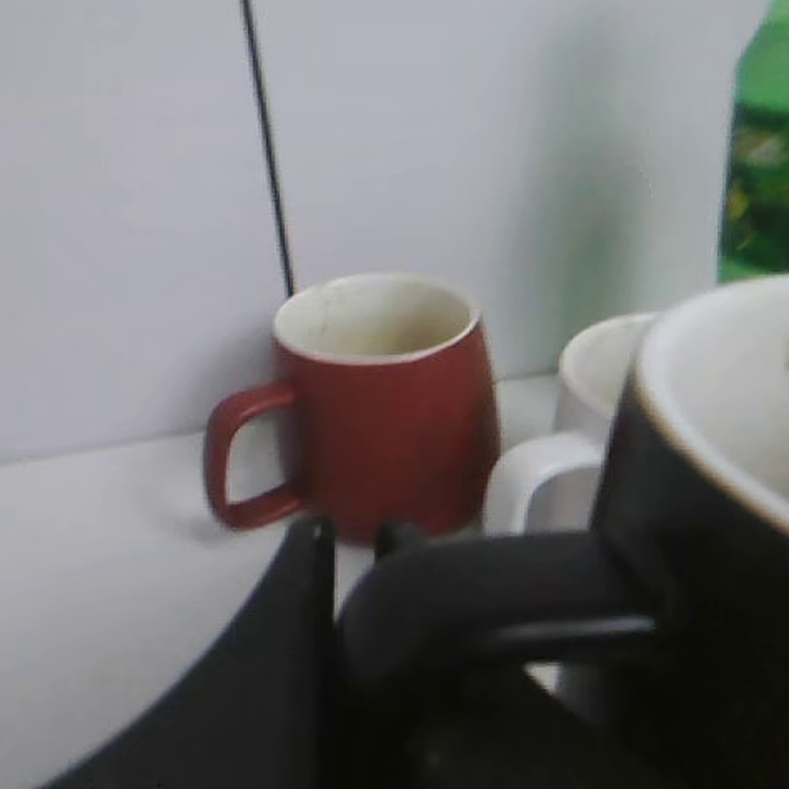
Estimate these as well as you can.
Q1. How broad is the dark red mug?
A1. 106 mm

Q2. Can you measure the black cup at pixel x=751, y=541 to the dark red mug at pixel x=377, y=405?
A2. 217 mm

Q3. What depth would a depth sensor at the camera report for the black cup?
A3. 64 mm

